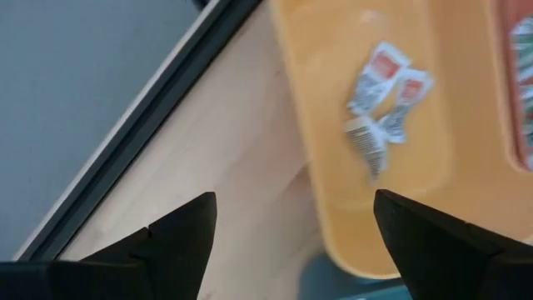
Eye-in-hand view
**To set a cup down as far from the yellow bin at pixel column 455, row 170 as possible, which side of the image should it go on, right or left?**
Left.

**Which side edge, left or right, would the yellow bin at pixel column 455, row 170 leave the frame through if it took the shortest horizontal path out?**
Right.

